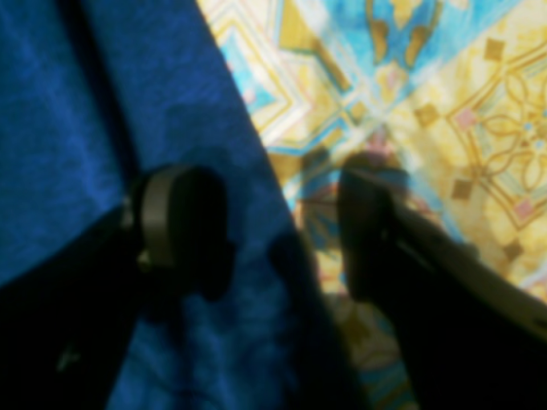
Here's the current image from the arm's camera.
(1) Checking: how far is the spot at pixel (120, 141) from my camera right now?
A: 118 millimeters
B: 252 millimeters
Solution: A
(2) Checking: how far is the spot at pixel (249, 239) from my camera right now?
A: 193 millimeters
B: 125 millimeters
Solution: B
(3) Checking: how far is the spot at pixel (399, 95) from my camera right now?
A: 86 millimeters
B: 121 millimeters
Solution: B
